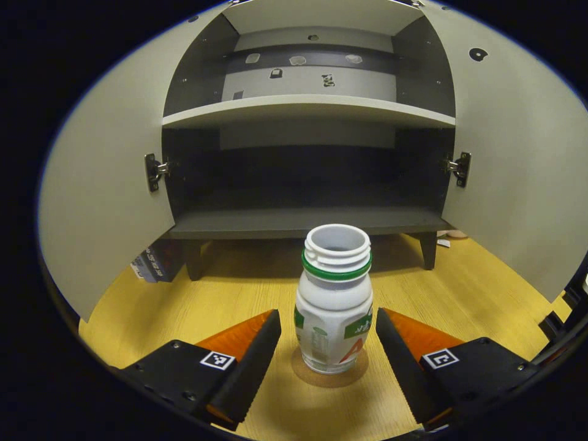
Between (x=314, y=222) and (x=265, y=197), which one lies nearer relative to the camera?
(x=314, y=222)

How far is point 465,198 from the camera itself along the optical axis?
201 millimetres

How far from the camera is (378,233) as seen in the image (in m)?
0.253

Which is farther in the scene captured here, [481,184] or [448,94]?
[448,94]

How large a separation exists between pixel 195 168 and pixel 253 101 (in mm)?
214

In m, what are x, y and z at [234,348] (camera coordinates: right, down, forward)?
(-0.040, 0.084, 0.089)

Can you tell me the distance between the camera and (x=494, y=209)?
0.144 metres

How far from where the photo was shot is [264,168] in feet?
1.505

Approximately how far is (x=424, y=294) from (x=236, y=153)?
532mm

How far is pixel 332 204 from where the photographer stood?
12.81 inches

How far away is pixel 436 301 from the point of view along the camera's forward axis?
248 millimetres

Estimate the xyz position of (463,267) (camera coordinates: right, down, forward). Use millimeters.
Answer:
(378, 125, 309)

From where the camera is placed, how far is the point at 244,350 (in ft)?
0.288

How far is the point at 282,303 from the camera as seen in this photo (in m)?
0.296

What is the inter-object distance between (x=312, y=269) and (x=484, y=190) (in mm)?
255

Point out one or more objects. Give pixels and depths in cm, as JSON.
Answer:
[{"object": "bottle", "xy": [334, 300], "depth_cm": 9.8}]

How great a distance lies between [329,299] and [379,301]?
0.771 feet

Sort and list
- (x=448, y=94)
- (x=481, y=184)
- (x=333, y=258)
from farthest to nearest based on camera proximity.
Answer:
(x=448, y=94) → (x=481, y=184) → (x=333, y=258)
